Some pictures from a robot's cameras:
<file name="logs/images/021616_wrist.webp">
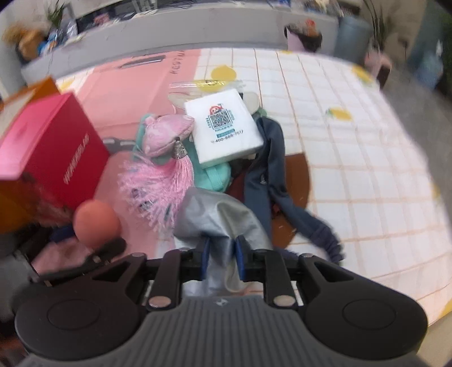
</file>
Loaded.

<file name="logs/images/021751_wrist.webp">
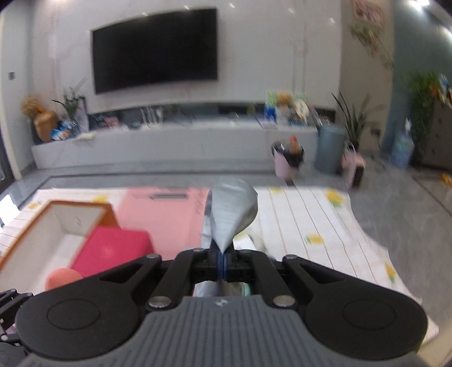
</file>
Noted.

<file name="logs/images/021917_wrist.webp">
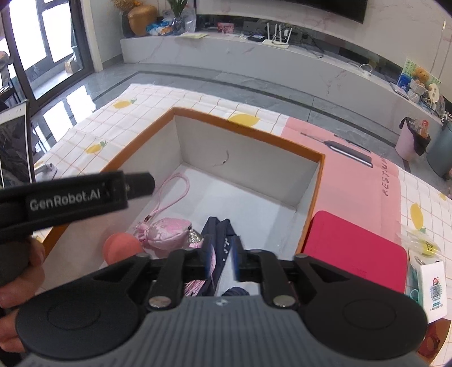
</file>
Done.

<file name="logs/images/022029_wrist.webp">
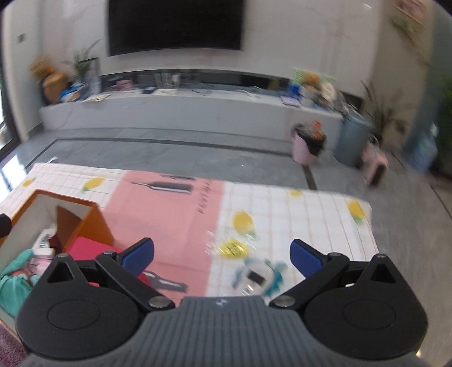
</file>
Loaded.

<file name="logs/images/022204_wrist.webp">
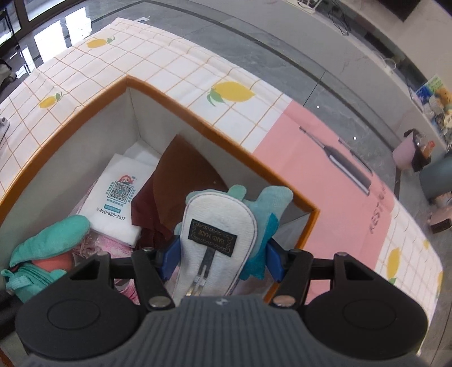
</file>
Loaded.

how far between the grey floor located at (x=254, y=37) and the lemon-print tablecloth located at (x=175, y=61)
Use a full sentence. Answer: distance from the grey floor located at (x=254, y=37) to the lemon-print tablecloth located at (x=175, y=61) is roughly 111.1 cm
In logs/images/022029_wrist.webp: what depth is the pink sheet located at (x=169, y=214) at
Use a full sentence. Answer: The distance between the lens and the pink sheet located at (x=169, y=214) is 47.1 cm.
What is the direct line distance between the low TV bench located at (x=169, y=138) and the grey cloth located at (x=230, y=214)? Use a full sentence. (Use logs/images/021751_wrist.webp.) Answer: The grey cloth located at (x=230, y=214) lies at a distance from the low TV bench located at (x=169, y=138) of about 167.8 cm.
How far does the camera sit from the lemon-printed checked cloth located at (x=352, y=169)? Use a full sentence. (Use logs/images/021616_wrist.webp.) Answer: The distance from the camera to the lemon-printed checked cloth located at (x=352, y=169) is 23.6 cm.
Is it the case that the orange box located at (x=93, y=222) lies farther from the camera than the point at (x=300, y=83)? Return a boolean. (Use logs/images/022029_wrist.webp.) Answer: false
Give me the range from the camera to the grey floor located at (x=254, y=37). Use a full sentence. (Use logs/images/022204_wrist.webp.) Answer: The scene depth at the grey floor located at (x=254, y=37) is 108.9 cm.
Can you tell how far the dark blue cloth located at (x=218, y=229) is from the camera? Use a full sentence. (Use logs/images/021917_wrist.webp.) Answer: The depth of the dark blue cloth located at (x=218, y=229) is 26.9 cm.
